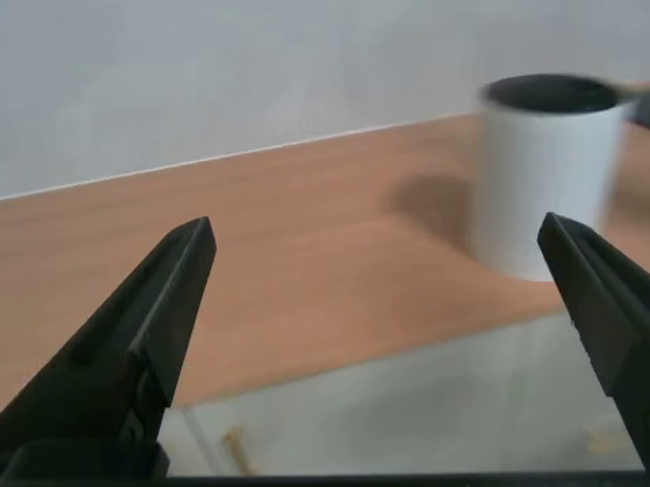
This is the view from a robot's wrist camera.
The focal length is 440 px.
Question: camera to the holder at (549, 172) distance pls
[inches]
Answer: 15.4 inches or so.

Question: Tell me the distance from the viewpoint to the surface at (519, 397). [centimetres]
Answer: The depth is 56.8 centimetres.

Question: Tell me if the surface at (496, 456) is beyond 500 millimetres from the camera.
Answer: yes

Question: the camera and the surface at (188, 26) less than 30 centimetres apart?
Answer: no

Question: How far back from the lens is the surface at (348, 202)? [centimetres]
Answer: The depth is 65.6 centimetres.

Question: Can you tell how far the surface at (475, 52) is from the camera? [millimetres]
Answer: The camera is 861 millimetres from the surface at (475, 52).

